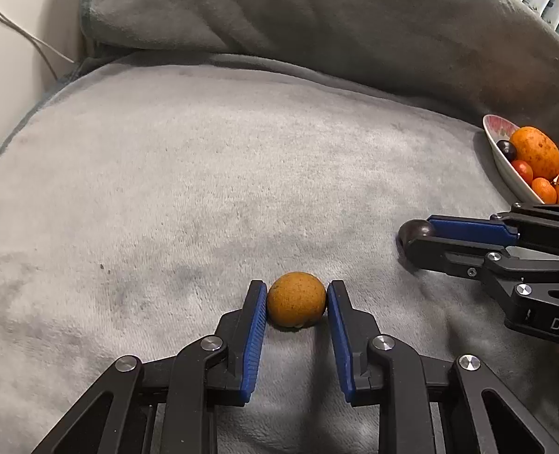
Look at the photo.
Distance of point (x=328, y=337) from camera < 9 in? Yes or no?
yes
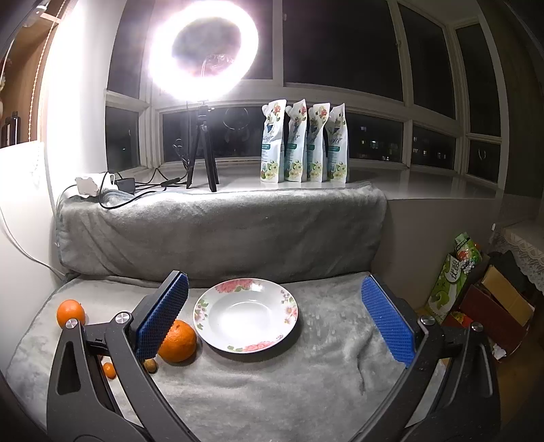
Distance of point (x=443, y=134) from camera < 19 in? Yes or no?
no
